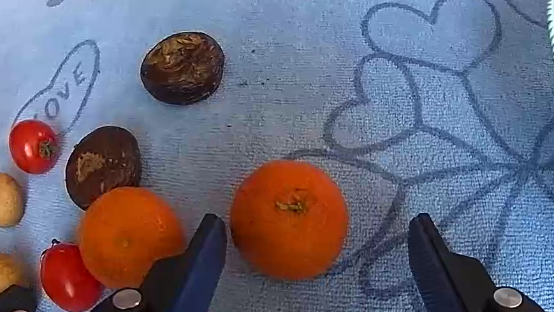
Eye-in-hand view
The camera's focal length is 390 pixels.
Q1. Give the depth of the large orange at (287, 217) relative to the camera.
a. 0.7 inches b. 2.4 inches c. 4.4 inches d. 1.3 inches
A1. c. 4.4 inches

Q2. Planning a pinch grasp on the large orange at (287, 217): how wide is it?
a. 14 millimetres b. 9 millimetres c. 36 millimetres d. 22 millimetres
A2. c. 36 millimetres

